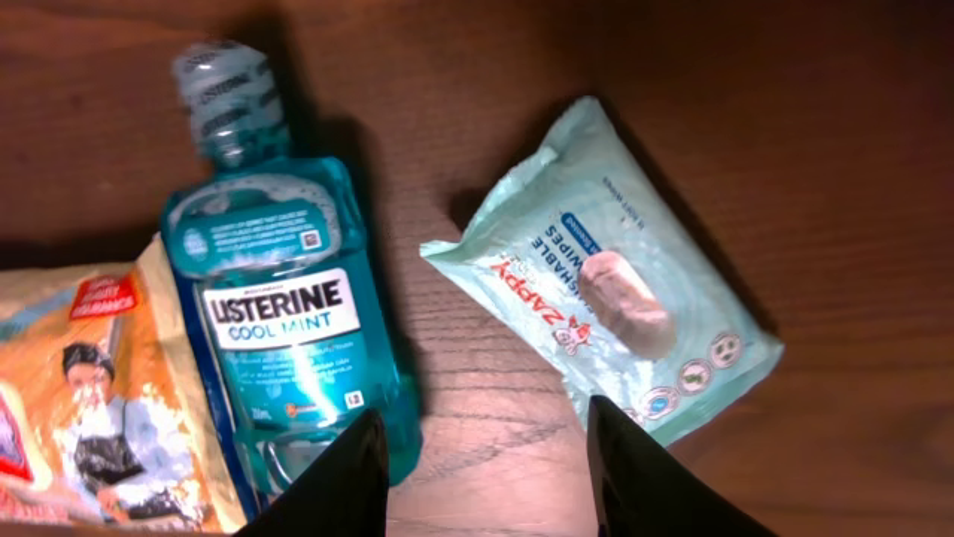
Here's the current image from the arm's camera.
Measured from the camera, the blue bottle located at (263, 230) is 16.3 centimeters away.
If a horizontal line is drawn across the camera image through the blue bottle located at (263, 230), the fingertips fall below it.
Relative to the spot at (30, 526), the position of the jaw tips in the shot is higher.
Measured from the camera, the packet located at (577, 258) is 16.6 centimeters away.
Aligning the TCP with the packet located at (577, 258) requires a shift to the right.
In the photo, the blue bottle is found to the left of the gripper.
